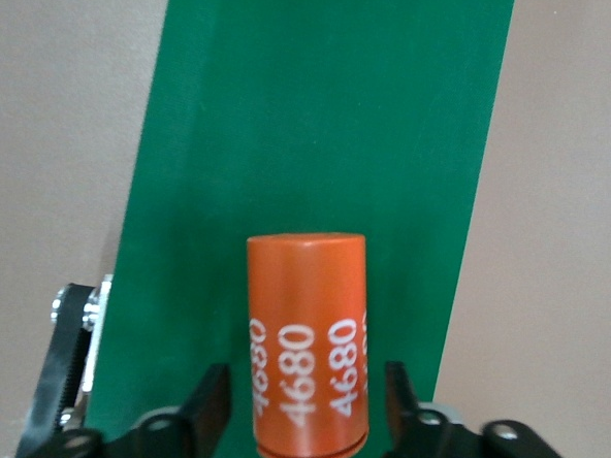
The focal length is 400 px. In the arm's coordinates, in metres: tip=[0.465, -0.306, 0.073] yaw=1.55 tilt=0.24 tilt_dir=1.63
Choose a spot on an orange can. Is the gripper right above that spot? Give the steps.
Orange can: at (309, 351)
Spot straight below the gripper: (308, 381)
Error right in the picture ≈ -0.006 m
Error up in the picture ≈ 0.028 m
Picture right, in the arm's axes = (cos(yaw), sin(yaw)) = (cos(1.55), sin(1.55)) = (0.021, 1.000)
Picture up, in the arm's axes = (-sin(yaw), cos(yaw)) = (-1.000, 0.021)
Move = error right · picture right + error up · picture up = -0.006 · (0.021, 1.000) + 0.028 · (-1.000, 0.021) = (-0.028, -0.005) m
Goal = tip + move = (0.465, -0.306) + (-0.028, -0.005) = (0.437, -0.311) m
Distance to move = √((-0.028)² + (-0.005)²) = 0.028 m
Lined up (within 0.02 m)? 0.028 ≥ 0.02, so no
